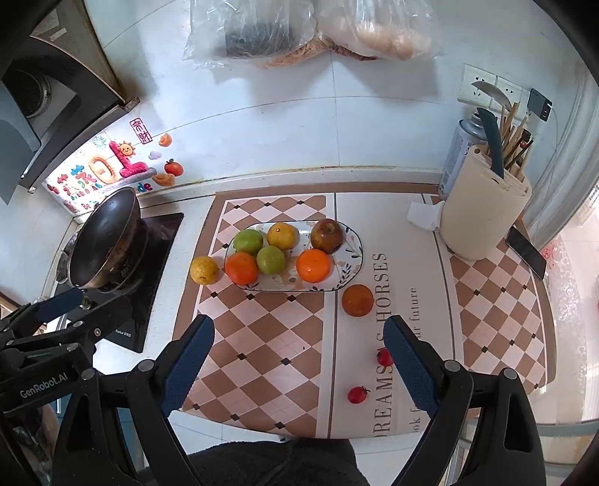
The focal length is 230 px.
true distance the point at (269, 70) to the point at (205, 424)	69.0 centimetres
the point at (145, 92) camera depth	33.9 centimetres
the point at (264, 304) depth value	44.4 centimetres
